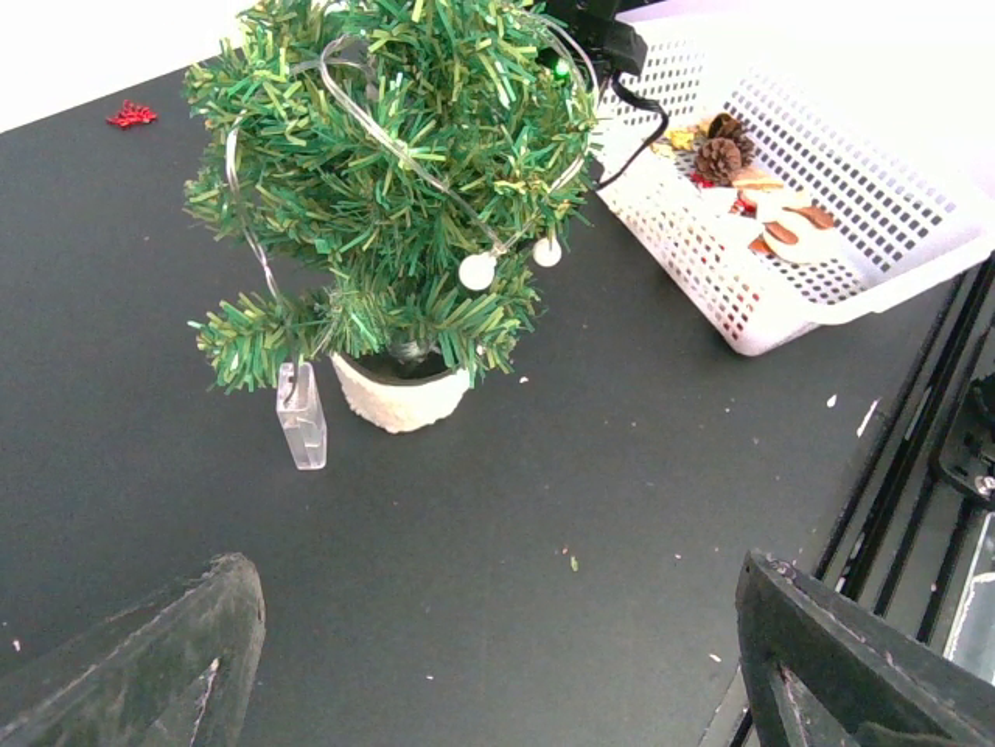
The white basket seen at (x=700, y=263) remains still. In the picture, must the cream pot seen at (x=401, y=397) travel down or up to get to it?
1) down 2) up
2
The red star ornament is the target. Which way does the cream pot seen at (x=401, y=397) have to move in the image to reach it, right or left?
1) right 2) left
2
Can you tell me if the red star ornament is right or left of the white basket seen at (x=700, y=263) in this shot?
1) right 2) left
2
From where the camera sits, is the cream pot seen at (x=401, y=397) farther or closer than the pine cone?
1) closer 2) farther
1
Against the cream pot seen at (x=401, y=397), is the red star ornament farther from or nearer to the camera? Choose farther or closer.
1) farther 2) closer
1
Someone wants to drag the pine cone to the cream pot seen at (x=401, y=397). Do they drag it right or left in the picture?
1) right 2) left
2
